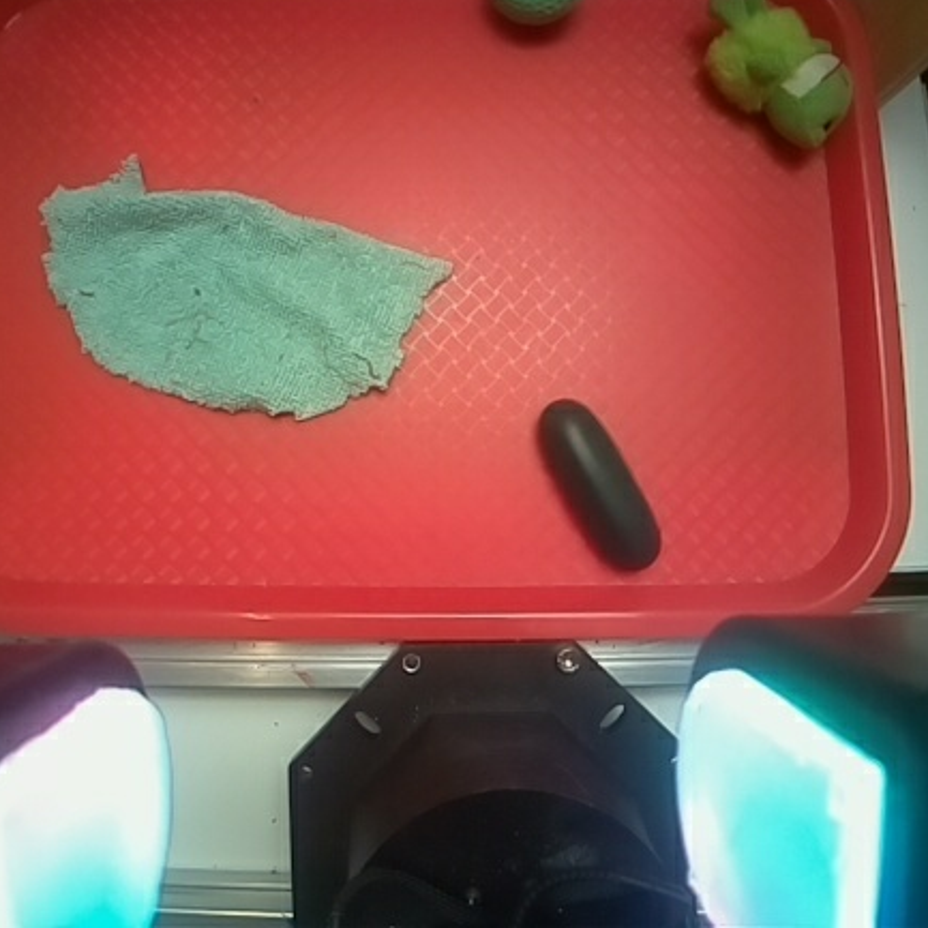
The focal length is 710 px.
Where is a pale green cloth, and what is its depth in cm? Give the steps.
Location: (232, 298)
Edge pixels: (47, 241), (401, 359)
Apparent size = √((401 − 47)² + (359 − 241)²) = 373 px
Real size ≈ 16.3 cm
Distance = focal length × real size / apparent size = 710 × 16.3 / 373 = 31.0 cm
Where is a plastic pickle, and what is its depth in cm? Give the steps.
Location: (596, 479)
Edge pixels: (553, 404), (643, 569)
Apparent size = √((643 − 553)² + (569 − 404)²) = 188 px
Real size ≈ 7.4 cm
Distance = focal length × real size / apparent size = 710 × 7.4 / 188 = 27.9 cm
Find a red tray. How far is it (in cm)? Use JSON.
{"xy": [395, 588], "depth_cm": 28.8}
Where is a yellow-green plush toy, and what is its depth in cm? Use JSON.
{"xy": [783, 63], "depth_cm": 27.5}
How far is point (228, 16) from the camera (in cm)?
30.8
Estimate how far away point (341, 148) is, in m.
0.304
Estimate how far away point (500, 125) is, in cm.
30.5
